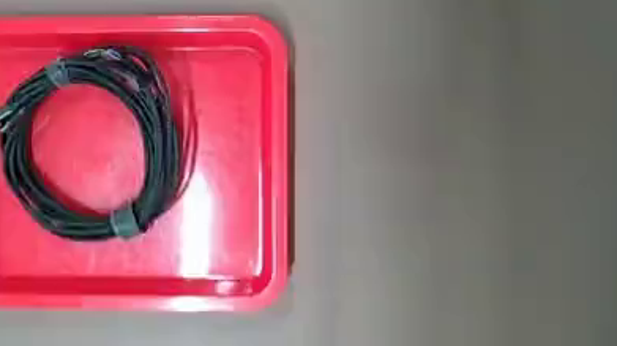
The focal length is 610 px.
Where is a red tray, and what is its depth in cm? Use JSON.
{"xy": [212, 251], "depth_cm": 58.9}
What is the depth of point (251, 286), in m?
0.581
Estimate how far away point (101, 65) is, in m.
0.545
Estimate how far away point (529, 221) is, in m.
0.573
